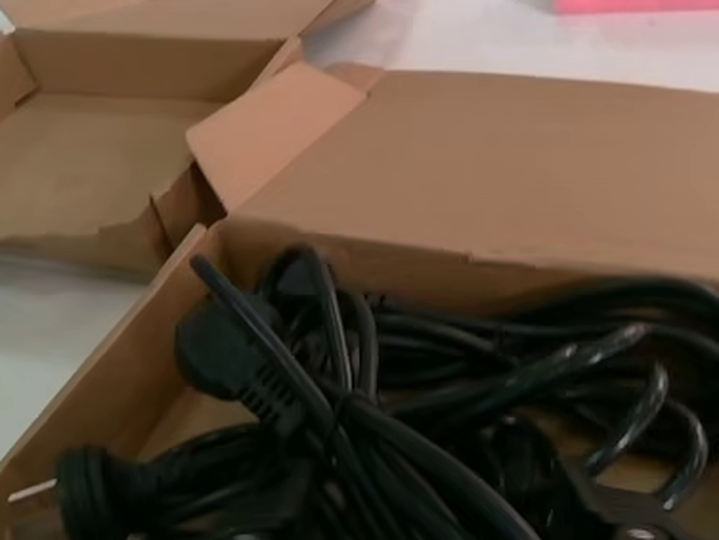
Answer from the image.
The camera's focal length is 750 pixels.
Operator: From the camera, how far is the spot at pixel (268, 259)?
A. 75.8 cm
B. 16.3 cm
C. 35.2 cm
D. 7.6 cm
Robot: C
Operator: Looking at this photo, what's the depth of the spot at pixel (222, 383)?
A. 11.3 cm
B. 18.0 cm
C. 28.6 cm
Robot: C
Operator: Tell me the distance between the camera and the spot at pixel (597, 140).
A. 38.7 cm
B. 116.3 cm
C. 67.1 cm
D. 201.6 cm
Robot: A
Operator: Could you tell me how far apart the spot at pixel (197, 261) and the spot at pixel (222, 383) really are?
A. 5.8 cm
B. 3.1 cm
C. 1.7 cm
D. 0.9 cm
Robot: A
